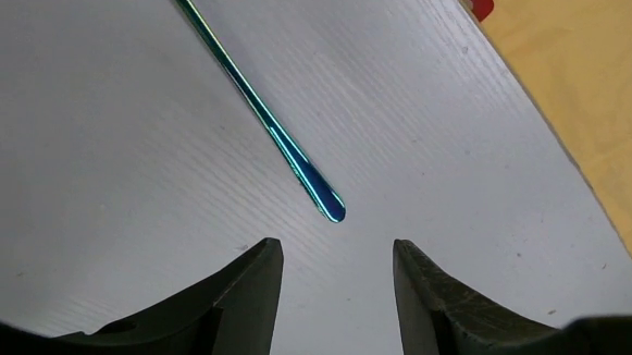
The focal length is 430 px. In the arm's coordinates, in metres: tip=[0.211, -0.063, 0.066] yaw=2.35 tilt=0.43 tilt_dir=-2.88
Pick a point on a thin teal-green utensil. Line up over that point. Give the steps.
Thin teal-green utensil: at (310, 178)
Going straight down, the gripper lands at: (310, 175)
Error right in the picture: about -0.001 m
Error up in the picture: about -0.001 m
Picture right, in the arm's axes = (cos(yaw), sin(yaw)) = (cos(2.35), sin(2.35)) = (-0.703, 0.711)
Picture up, in the arm's axes = (-sin(yaw), cos(yaw)) = (-0.711, -0.703)
Move = error right * picture right + error up * picture up = -0.001 * (-0.703, 0.711) + (-0.001) * (-0.711, -0.703) = (0.001, 0.000) m
New position = tip + move = (0.211, -0.063) + (0.001, 0.000) = (0.212, -0.063) m
Length of the move = sqrt(0.001^2 + 0.000^2) = 0.001 m
Lined up to begin with (within 0.02 m)? 0.001 < 0.02, so yes
